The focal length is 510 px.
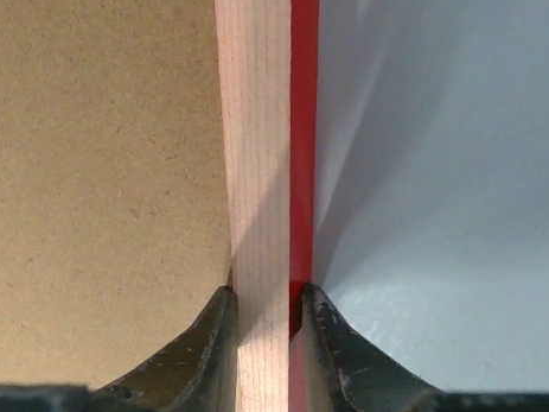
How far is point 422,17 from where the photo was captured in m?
0.107

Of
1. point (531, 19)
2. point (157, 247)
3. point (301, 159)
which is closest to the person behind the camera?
point (531, 19)

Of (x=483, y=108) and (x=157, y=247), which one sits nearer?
(x=483, y=108)

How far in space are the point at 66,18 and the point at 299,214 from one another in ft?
0.236

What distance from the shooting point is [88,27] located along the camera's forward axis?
121 mm

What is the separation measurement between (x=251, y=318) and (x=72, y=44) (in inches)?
3.23

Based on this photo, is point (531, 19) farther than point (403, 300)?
No

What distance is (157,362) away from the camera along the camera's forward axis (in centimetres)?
8.8

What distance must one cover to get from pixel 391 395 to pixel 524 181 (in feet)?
0.217

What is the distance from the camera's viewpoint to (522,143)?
0.110 m

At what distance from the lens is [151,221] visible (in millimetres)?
143

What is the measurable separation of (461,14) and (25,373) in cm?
21.0

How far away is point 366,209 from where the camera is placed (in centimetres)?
13.0

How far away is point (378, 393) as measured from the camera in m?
0.072

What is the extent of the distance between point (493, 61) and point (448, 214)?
36 mm

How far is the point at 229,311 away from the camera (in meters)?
0.123

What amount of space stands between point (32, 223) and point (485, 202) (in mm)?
134

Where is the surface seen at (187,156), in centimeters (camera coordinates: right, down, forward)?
(-2.2, -1.2, 12.9)

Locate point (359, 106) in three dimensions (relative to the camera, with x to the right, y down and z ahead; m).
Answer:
(0.020, -0.023, 0.120)

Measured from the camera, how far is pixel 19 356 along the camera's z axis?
206 millimetres

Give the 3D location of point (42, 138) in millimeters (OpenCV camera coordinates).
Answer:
(-65, -19, 143)

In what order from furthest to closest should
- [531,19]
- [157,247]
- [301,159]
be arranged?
[157,247]
[301,159]
[531,19]
